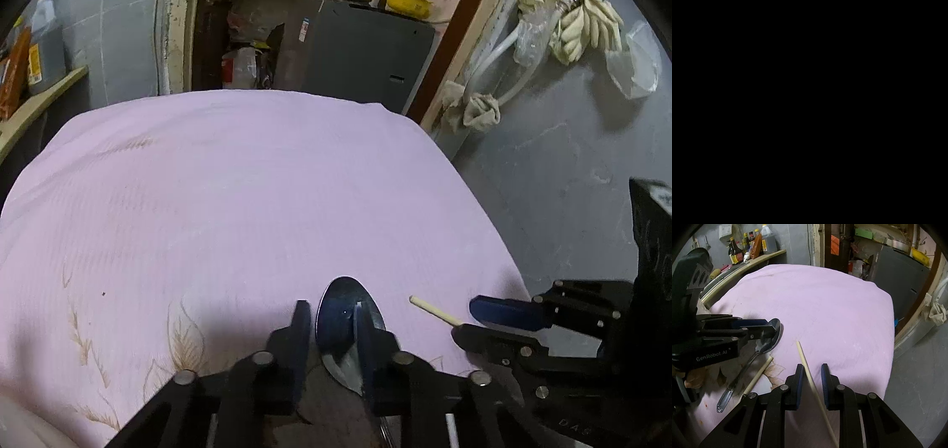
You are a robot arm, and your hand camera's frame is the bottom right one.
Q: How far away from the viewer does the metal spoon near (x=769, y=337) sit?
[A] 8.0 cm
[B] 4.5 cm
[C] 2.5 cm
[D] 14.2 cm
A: [D]
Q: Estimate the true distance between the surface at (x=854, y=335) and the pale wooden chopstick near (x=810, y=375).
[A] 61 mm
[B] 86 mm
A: [B]
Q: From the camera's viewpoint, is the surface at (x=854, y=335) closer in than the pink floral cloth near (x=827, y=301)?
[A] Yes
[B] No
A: [A]
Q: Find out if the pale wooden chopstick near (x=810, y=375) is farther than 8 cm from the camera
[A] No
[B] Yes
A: [B]
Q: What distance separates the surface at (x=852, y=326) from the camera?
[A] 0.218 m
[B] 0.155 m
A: [B]
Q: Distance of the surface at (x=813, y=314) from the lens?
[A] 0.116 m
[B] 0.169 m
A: [B]
